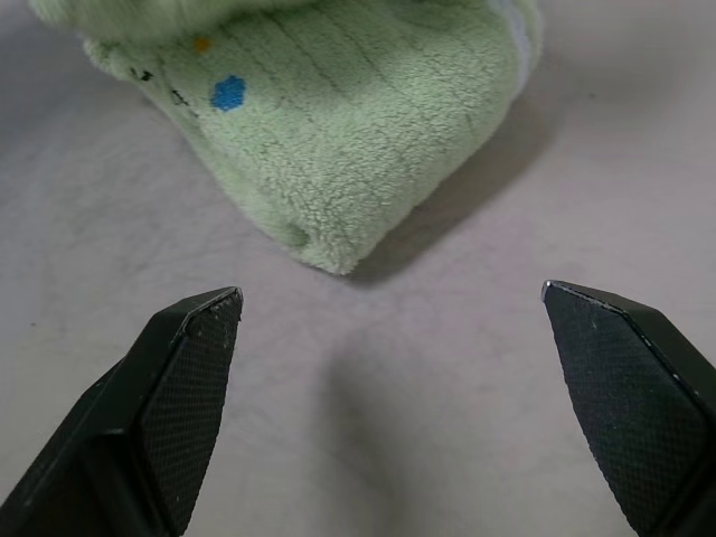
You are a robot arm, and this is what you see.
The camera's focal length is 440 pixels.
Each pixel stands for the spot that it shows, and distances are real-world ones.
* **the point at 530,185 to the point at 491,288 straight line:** 1.6 in.
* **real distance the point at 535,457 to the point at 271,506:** 2.8 in.
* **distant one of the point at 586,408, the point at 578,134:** The point at 578,134.
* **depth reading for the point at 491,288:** 5.3 in.
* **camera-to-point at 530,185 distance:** 5.9 in.
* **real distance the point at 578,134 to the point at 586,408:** 4.5 in.
